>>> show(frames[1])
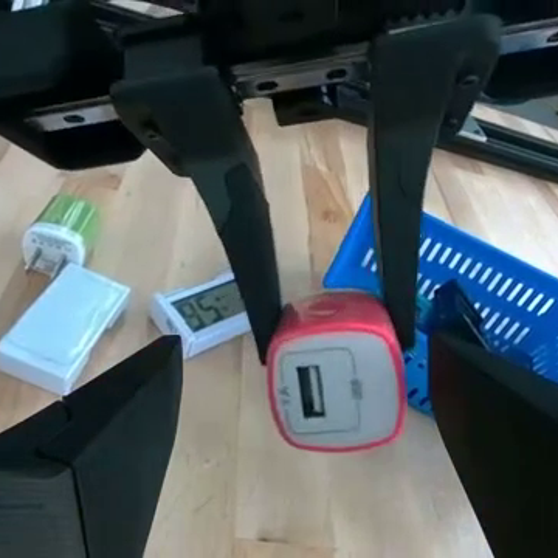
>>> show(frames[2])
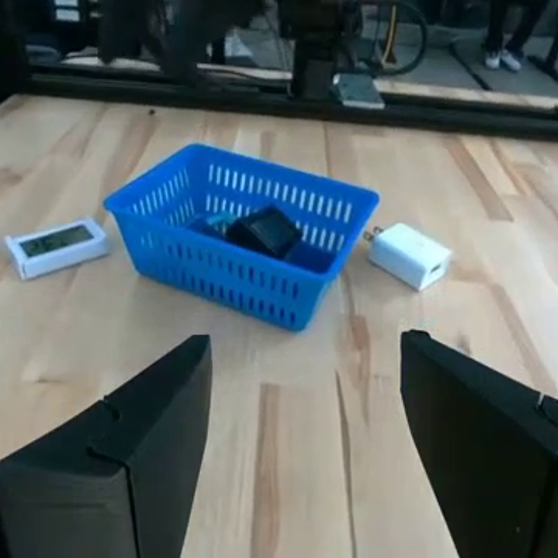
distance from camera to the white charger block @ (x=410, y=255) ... 35.8cm
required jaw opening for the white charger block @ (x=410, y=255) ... 3.9cm
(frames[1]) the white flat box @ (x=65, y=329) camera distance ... 22.8cm
